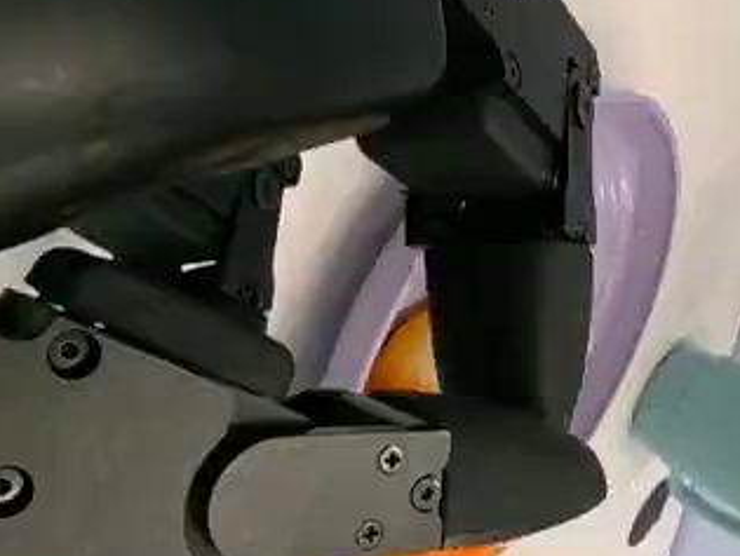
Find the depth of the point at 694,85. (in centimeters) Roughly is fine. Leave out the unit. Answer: 39
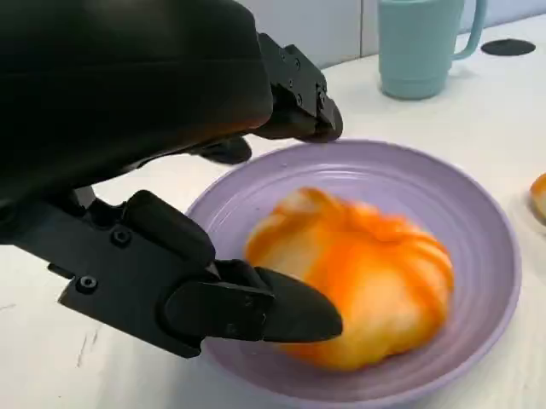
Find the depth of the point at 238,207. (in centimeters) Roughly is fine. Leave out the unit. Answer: 24
